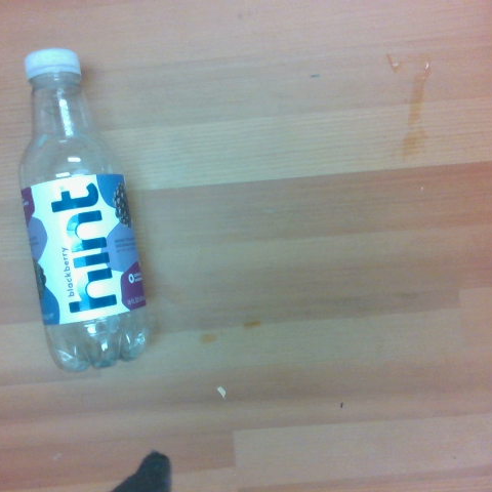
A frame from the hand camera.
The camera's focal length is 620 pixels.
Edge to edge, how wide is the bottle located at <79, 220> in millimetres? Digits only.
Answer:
62
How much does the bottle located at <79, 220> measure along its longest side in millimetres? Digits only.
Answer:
196
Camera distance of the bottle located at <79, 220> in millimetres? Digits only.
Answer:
371
